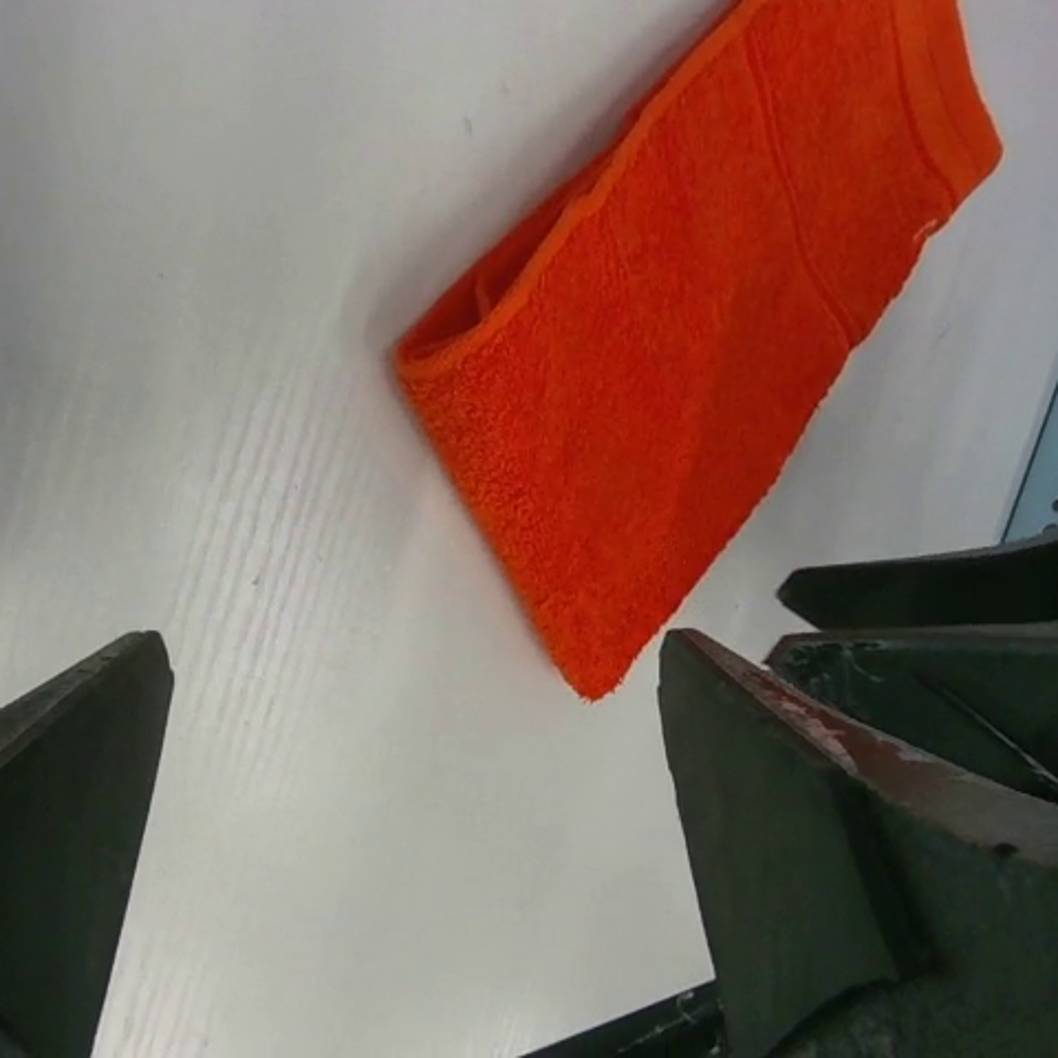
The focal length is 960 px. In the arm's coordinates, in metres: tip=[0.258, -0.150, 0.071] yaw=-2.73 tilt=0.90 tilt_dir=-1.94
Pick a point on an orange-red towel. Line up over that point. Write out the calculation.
Orange-red towel: pixel (618, 364)
Going straight down, the gripper lands at: (207, 557)
Error right in the image ≈ 0.116 m
Error up in the image ≈ 0.031 m
Image right, in the arm's axes = (cos(yaw), sin(yaw)) = (cos(-2.73), sin(-2.73)) = (-0.916, -0.400)
Image up, in the arm's axes = (-sin(yaw), cos(yaw)) = (0.400, -0.916)
Move = error right · image right + error up · image up = 0.116 · (-0.916, -0.400) + 0.031 · (0.400, -0.916) = (-0.094, -0.075) m
Goal = tip + move = (0.258, -0.150) + (-0.094, -0.075) = (0.164, -0.225) m
Distance to move = √((-0.094)² + (-0.075)²) = 0.120 m
Lined up before the move (within 0.02 m)? 0.120 ≥ 0.02, so no
